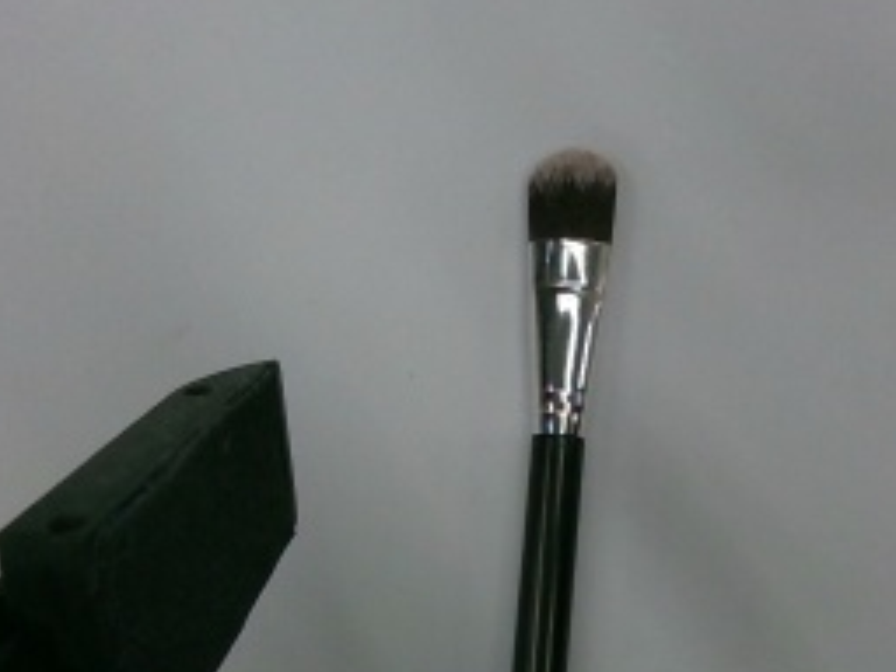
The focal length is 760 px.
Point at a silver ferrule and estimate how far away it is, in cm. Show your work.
Position in the image: (568, 260)
Edge pixels: (570, 239), (570, 432)
Size in pixels = 432 - 239 = 193 px
Actual size ≈ 4.4 cm
Distance from the camera = focal length * actual size / size in pixels = 760 * 4.4 / 193 = 17.3 cm
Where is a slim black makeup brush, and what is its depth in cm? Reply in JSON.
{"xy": [575, 180], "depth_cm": 17.9}
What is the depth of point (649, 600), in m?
0.171
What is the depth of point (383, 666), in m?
0.164
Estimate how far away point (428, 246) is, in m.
0.181
